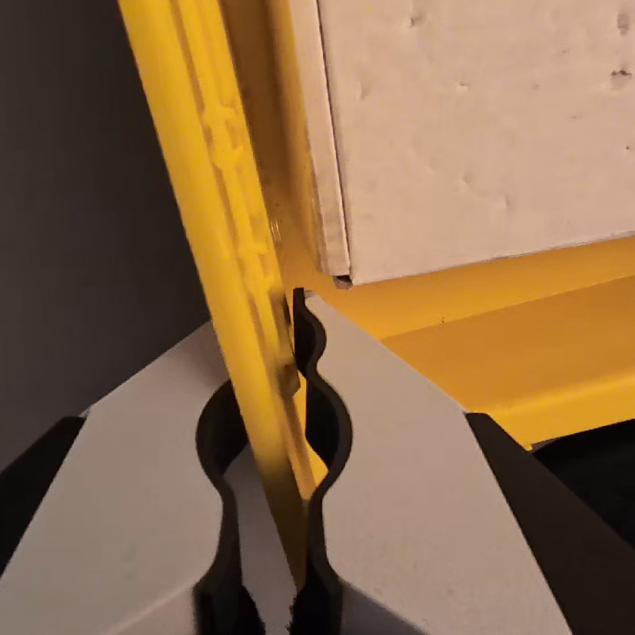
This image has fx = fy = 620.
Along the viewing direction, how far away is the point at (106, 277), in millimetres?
about 186 millimetres
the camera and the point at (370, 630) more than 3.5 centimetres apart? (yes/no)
yes
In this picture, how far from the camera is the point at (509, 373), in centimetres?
about 18.5 centimetres
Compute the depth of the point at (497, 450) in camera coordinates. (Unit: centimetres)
about 8.9 centimetres
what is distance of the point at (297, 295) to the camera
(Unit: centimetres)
about 13.9 centimetres
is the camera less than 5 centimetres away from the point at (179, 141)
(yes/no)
no
